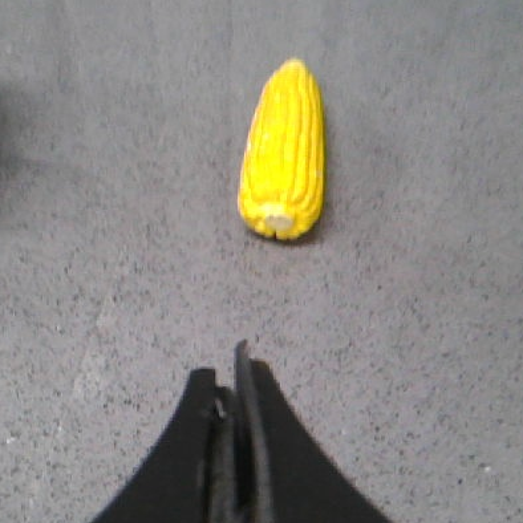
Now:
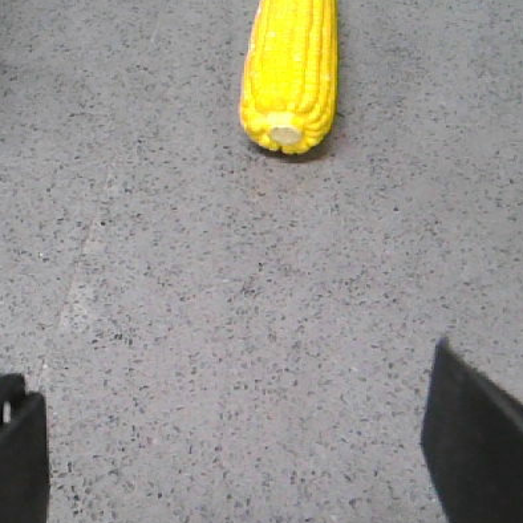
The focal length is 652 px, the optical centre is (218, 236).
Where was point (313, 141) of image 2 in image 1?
[304, 227]
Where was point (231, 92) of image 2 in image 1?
[231, 184]
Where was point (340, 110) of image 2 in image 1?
[328, 201]
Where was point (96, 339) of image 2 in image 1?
[106, 403]
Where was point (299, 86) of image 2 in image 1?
[290, 180]
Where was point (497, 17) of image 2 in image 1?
[466, 122]
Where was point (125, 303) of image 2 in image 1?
[133, 371]
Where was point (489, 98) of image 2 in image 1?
[461, 192]
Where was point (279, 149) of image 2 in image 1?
[273, 234]
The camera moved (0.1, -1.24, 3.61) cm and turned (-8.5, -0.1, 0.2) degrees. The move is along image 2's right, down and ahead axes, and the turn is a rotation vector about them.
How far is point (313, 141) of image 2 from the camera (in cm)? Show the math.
Same point in image 1: (304, 227)
Lens distortion: small
With the camera's turn undone = (304, 227) rotated by (8.5, 0.1, -0.2) degrees = (306, 129)
Parallax in y = 129 - 141 = -12 px
Pixels from centre = 129 - 236 = -107 px
Depth = (focal length × move down - pixels from centre × move ahead) / parallax = (652 × (-1.24) - (-107) × 3.61) / (-12) = (-808.48 - (-386.27)) / (-12) = -422.21 / (-12) = 35.2 cm
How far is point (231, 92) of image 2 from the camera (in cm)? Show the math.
Same point in image 1: (231, 184)
Lens distortion: small
With the camera's turn undone = (231, 184) rotated by (8.5, 0.1, -0.2) degrees = (232, 85)
Parallax in y = 85 - 92 = -7 px, too small to triangulate
Depth ≈ 39.7 cm
